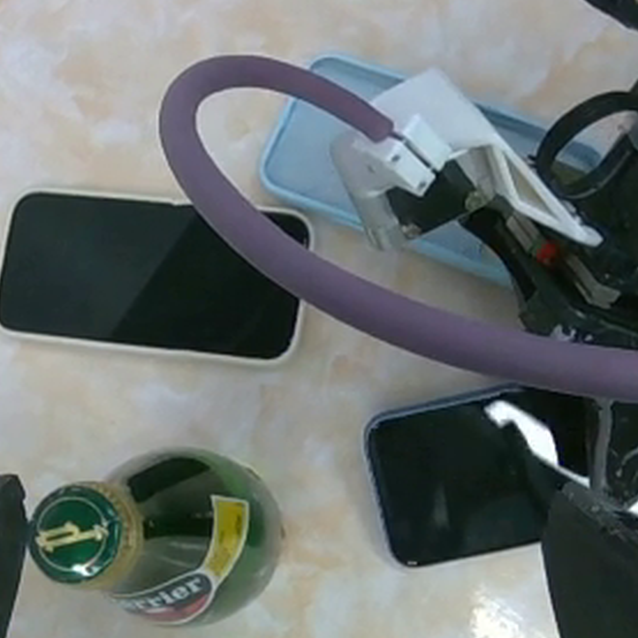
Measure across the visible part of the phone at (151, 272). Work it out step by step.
Physical size ≈ 7.3 cm
Opposite edges: (142, 351), (161, 201)
Size in the image = √((161 - 142)² + (351 - 201)²) = 151 px
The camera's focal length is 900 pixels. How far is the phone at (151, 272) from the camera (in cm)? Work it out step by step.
Depth = focal length × physical size / size in the image = 900 × 7.3 / 151 = 43.5 cm
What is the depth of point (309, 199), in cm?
42.3
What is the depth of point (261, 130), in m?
0.440
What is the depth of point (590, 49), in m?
0.423
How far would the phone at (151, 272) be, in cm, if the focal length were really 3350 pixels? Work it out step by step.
Depth = focal length × physical size / size in the image = 3350 × 7.3 / 151 = 162.0 cm
